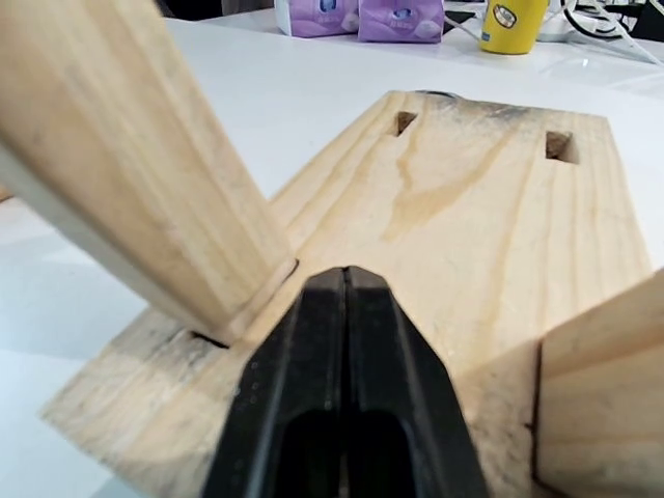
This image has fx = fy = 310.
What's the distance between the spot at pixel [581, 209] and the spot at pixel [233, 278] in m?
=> 0.138
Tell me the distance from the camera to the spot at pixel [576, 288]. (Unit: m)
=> 0.100
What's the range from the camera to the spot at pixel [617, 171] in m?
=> 0.151
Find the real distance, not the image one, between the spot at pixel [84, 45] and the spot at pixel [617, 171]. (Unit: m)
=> 0.205
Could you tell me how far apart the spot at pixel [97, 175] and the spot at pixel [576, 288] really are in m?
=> 0.131
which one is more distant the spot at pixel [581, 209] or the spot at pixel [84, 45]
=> spot at pixel [581, 209]
